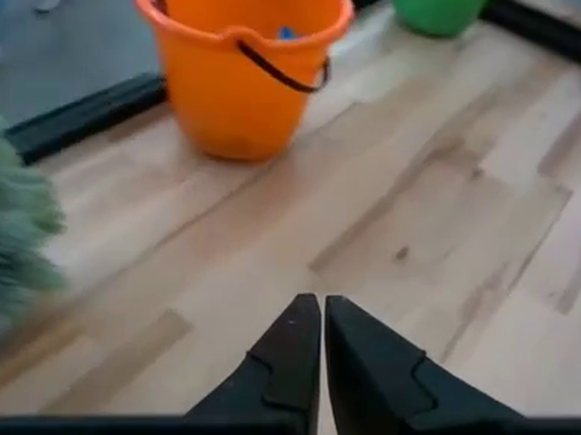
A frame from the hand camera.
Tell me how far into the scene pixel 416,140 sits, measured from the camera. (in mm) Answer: 506 mm
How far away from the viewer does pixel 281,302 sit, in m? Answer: 0.351 m
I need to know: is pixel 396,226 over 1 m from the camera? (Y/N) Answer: N
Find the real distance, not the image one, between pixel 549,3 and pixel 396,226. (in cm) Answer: 60.1 cm
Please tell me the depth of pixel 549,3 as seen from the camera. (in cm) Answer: 78.5 cm
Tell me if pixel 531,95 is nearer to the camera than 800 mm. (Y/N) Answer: Y
